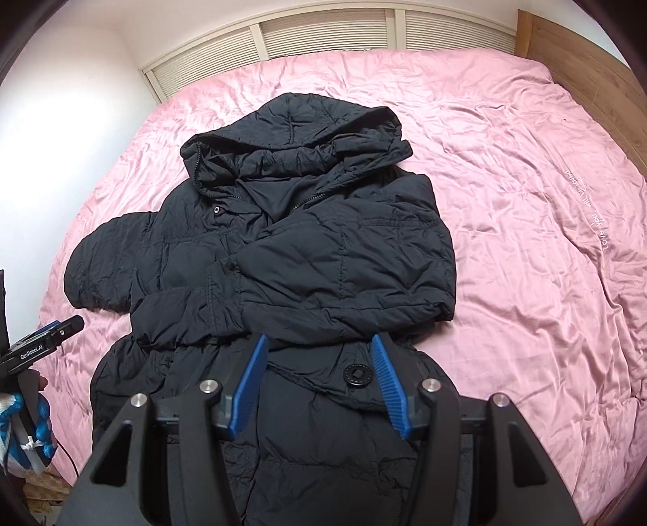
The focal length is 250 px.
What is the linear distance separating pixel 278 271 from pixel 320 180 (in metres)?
0.196

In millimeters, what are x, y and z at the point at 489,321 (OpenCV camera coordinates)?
(236, 67, 283)

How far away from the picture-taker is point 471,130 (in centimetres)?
46.1

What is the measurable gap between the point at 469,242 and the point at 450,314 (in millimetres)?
157

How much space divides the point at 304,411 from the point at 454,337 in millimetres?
212

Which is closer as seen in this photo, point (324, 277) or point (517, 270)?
point (324, 277)

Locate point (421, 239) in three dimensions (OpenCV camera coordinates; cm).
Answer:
(12.5, -4.1, 28.7)

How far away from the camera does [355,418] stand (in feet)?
0.738

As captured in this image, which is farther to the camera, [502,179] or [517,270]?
[502,179]

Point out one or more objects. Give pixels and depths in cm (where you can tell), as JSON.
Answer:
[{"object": "pink sheet", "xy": [525, 202], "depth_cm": 35.6}, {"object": "hood", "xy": [299, 141], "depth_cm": 44.7}, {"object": "black button", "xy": [356, 374], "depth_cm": 23.4}, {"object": "white slatted panel", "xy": [332, 36]}]

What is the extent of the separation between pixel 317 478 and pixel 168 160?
0.810 m

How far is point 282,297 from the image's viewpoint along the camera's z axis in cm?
28.3

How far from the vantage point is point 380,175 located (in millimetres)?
364

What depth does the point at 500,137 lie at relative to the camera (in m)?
0.438

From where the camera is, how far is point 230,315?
0.980ft

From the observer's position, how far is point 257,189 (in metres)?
0.411

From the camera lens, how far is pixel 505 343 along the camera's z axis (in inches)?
10.29

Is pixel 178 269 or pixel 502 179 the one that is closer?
pixel 178 269
